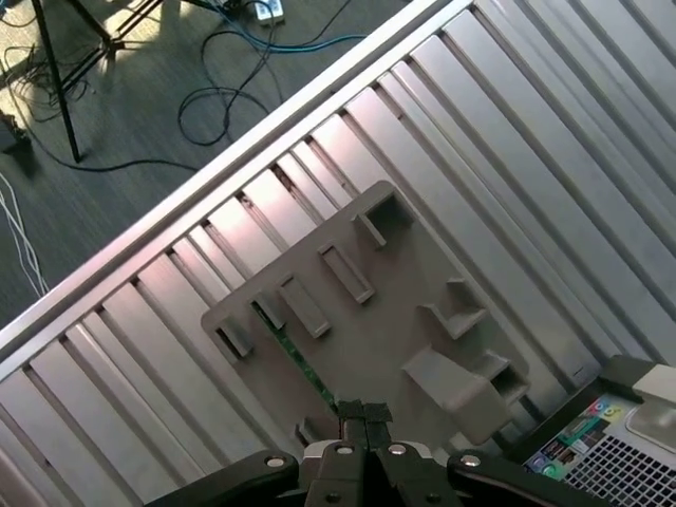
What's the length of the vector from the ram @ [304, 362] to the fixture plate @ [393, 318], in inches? 3.3
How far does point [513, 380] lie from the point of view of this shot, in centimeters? 33.8
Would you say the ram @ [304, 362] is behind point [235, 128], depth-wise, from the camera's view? No.
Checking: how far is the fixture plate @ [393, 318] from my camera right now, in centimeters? 36.5
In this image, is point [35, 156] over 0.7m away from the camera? Yes.
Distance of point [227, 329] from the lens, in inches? 13.3
